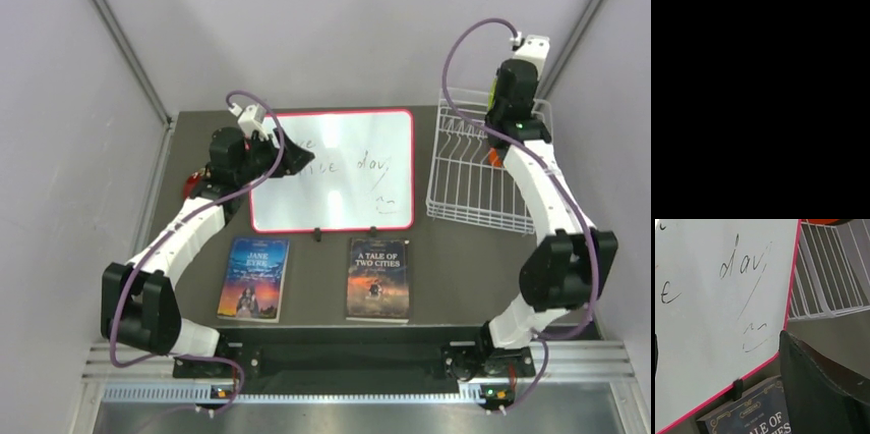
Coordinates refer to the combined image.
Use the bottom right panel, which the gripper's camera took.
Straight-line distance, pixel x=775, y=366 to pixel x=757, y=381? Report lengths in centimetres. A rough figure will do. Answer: about 5 centimetres
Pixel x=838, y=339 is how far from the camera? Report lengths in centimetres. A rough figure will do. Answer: about 65 centimetres
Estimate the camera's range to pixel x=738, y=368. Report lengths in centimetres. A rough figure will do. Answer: about 40 centimetres
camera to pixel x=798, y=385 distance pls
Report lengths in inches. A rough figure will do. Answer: about 5 inches
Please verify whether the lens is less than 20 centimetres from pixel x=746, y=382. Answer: no
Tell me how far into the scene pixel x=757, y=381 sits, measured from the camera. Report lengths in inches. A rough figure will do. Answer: about 19 inches
